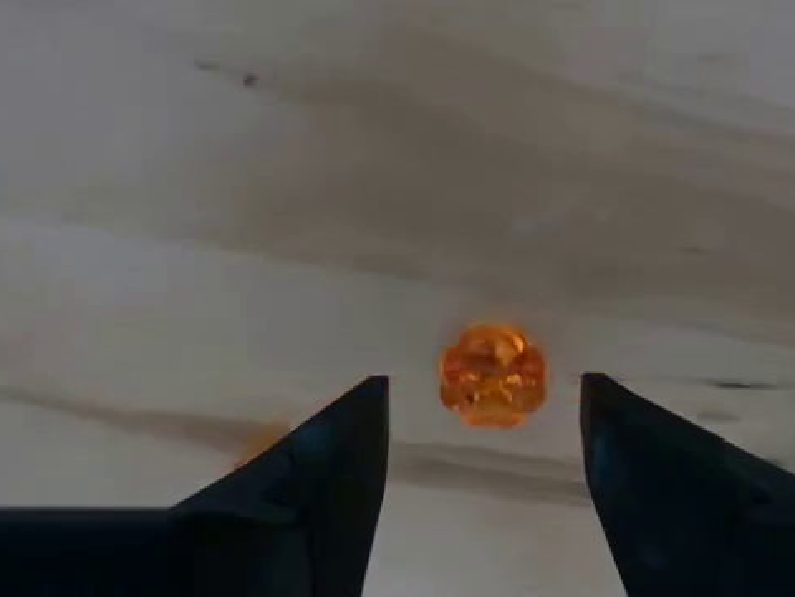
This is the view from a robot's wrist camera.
The estimated width of the translucent orange plastic pumpkin is 2.3 cm.
